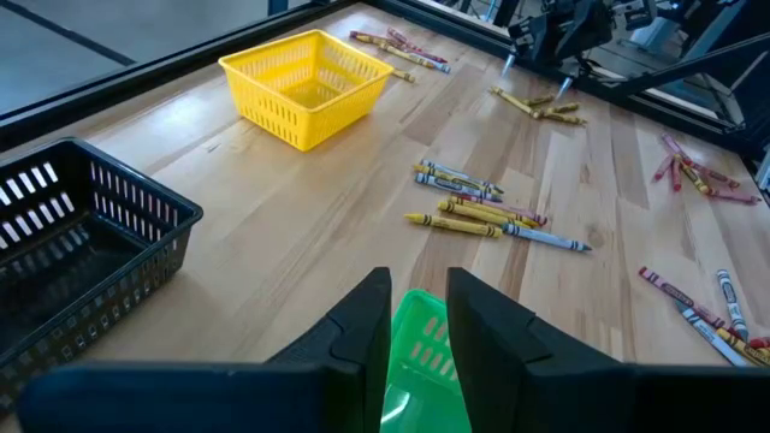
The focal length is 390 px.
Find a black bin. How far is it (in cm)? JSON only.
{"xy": [98, 224], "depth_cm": 26.9}
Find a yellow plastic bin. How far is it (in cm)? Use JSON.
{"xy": [306, 82], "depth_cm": 46.9}
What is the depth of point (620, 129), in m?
0.613
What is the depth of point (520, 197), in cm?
41.7
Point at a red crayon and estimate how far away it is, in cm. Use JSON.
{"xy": [715, 320], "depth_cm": 34.5}
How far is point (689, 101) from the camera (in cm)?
71.9
